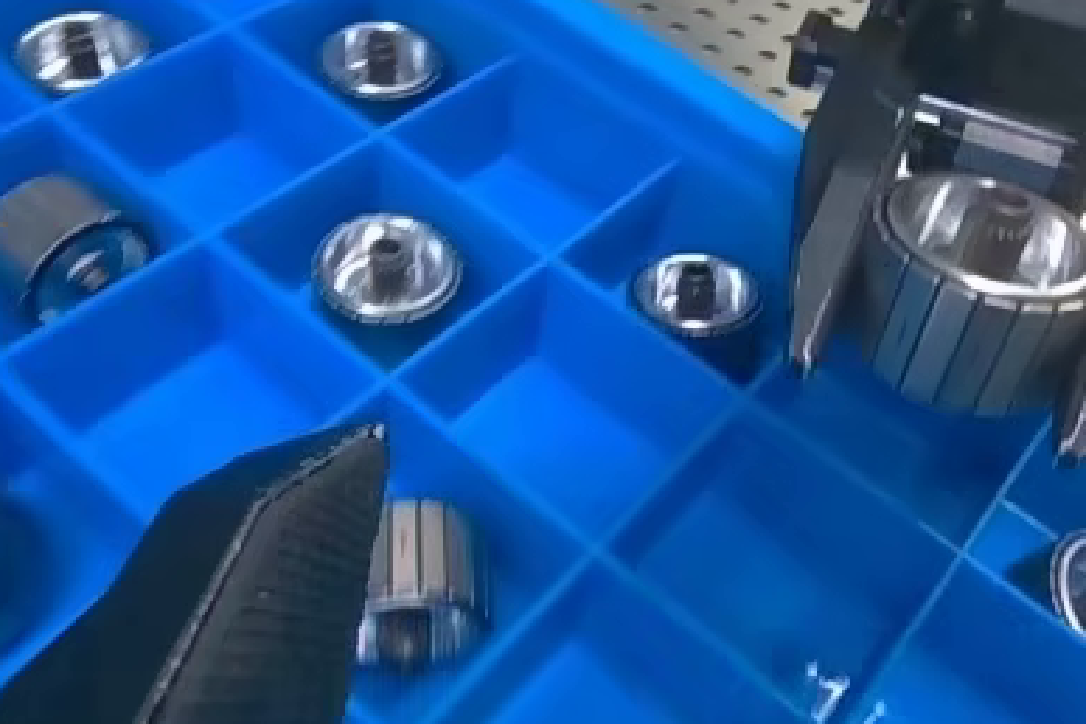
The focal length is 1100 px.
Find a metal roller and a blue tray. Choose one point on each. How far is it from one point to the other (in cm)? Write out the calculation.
Metal roller: at (983, 284), depth: about 16.5 cm
Blue tray: at (795, 601), depth: about 23.8 cm
Offset across the image: about 6.6 cm
Depth offset = 23.8 - 16.5 = 7.3 cm
Straight-line distance = sqrt(offset across the image^2 + depth offset^2) = sqrt(6.6^2 + 7.3^2) = 9.8 cm
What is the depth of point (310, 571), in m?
0.083
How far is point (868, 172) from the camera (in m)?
0.184
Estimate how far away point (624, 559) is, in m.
0.226
